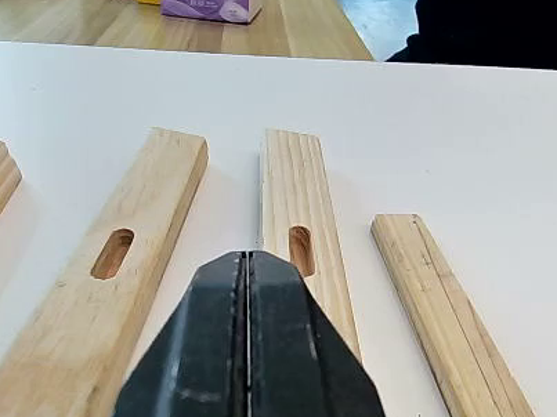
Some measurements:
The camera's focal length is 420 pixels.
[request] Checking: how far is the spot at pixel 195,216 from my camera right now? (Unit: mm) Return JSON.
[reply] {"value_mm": 228}
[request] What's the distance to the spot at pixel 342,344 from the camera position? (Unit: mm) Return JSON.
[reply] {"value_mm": 65}
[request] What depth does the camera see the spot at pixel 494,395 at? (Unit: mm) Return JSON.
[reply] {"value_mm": 151}
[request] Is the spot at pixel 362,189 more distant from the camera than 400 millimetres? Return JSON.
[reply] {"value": false}
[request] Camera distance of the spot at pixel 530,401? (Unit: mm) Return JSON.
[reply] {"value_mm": 163}
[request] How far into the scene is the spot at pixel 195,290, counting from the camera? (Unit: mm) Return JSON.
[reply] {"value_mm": 73}
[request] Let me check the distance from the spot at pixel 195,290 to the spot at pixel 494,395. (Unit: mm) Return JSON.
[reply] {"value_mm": 130}
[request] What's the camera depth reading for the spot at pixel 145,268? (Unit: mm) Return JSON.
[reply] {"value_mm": 168}
